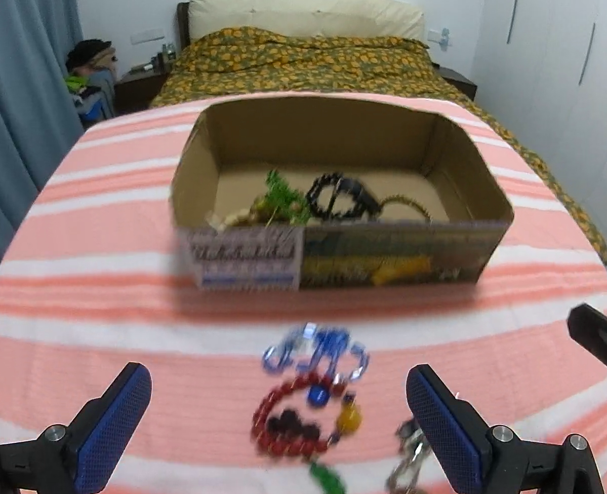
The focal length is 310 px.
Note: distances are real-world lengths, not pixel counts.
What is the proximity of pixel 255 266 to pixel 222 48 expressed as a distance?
1.86 m

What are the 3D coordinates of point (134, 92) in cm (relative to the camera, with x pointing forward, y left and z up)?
(176.3, 113.4, 111.6)

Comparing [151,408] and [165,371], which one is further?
[165,371]

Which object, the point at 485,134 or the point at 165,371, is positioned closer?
the point at 165,371

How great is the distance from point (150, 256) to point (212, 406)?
0.16m

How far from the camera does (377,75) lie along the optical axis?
65.42 inches

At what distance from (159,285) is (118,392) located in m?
0.20

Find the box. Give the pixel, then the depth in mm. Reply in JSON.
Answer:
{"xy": [457, 267], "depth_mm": 261}

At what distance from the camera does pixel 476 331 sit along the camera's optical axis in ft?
0.82

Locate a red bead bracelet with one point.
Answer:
(280, 422)

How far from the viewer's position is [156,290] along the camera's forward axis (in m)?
0.26

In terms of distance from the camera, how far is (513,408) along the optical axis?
0.651 ft

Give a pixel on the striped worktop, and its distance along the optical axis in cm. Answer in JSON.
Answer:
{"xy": [77, 298], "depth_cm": 24.5}

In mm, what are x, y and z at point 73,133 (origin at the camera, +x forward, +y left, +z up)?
(1363, 1299, 703)

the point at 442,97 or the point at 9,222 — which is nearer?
the point at 9,222

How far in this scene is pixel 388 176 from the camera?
1.274ft

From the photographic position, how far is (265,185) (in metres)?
0.36

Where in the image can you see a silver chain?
(409, 475)

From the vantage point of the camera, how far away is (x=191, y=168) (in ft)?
0.91

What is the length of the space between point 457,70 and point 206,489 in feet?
10.14

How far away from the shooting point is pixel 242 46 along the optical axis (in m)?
1.59
